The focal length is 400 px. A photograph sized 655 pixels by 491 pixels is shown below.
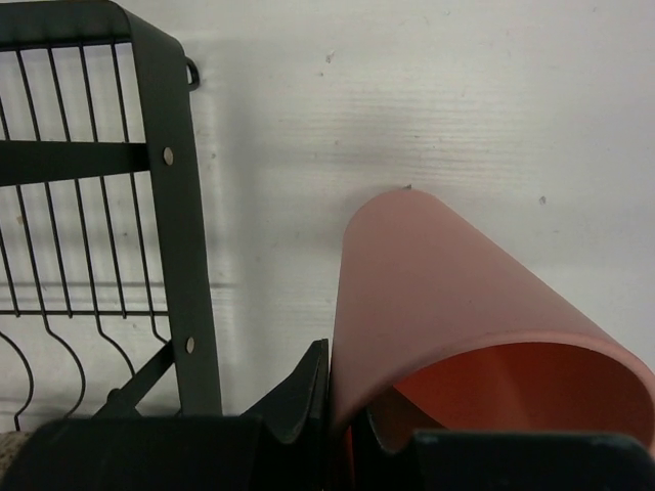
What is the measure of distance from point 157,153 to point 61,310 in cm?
16.4

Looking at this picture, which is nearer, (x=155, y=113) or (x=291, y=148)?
(x=155, y=113)

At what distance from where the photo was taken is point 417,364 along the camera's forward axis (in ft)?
0.242

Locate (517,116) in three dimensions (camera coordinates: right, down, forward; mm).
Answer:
(101, -76, 222)

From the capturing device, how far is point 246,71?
0.723ft

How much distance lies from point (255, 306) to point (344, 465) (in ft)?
0.625

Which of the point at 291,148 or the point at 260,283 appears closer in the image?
the point at 291,148

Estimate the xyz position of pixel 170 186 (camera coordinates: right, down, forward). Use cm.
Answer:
(-7.8, -3.1, 18.9)

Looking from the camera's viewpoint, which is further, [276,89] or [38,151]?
[276,89]

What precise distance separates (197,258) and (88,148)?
8.3 cm

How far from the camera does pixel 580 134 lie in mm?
224

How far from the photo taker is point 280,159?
0.236 metres

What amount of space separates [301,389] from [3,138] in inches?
10.49

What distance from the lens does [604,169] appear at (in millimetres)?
230

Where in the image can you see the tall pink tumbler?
(461, 297)

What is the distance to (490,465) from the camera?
0.031m

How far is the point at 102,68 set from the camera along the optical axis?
22.2 cm

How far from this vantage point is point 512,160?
0.230 m
